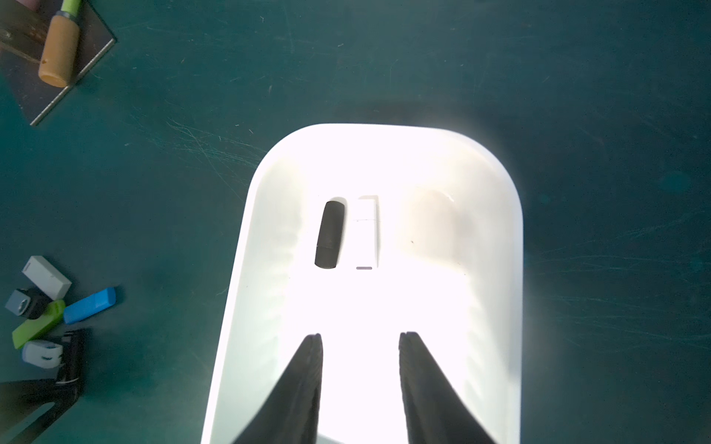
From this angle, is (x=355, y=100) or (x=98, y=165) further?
(x=98, y=165)

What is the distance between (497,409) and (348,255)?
0.427ft

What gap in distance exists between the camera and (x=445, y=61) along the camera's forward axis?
233mm

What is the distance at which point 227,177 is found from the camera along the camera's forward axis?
0.25 m

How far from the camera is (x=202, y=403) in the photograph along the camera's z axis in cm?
21.2

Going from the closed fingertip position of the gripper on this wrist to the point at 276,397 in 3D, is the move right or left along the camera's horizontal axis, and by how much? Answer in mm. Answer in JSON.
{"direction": "left", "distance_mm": 21}

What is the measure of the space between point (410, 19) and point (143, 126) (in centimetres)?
30.7

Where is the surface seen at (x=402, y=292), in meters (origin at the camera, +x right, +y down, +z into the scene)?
(0.039, 0.059, 0.200)

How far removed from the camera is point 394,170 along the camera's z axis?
19.3 cm

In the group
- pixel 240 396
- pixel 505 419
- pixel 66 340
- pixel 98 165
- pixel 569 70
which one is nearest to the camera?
pixel 505 419

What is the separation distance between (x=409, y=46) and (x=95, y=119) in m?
0.36

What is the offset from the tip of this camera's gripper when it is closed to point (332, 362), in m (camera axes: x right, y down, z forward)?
(-0.018, 0.061, 0.105)

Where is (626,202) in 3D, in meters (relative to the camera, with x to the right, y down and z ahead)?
(0.205, -0.007, 0.187)

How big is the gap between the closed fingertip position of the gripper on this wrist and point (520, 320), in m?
0.10

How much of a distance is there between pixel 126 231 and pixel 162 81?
162 millimetres

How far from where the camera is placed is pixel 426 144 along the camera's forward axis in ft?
0.54

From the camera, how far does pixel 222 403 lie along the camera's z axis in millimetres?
154

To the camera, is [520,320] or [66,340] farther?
[66,340]

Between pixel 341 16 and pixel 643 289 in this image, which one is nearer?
pixel 643 289

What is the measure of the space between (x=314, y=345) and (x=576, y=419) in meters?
0.20

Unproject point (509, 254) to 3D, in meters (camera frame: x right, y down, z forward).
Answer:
(0.087, 0.022, 0.140)

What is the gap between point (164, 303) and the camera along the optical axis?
0.23 metres

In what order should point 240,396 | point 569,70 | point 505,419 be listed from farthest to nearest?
point 569,70, point 240,396, point 505,419

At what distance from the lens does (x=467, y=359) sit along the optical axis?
0.588 ft

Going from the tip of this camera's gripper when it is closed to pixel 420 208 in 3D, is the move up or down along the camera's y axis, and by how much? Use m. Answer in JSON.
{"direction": "up", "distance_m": 0.055}

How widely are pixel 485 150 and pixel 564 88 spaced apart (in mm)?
131

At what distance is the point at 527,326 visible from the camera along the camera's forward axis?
18.3 cm
